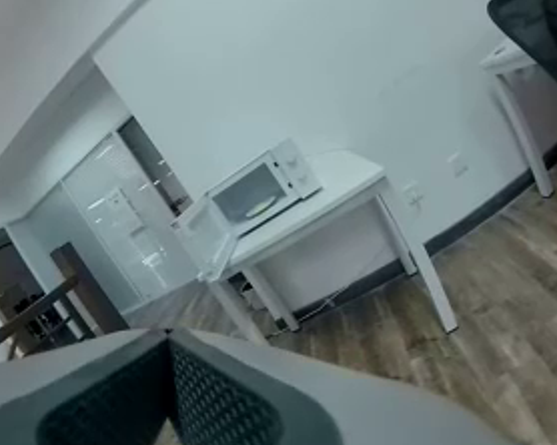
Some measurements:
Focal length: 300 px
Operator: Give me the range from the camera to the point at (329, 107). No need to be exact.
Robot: Its depth is about 160 cm.
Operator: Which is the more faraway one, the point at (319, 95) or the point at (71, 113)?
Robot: the point at (71, 113)
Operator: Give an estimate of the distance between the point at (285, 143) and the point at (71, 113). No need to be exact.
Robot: ~360 cm
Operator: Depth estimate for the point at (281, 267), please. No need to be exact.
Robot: The camera is 191 cm from the point at (281, 267).
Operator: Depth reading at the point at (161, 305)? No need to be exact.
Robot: Somewhere near 408 cm.
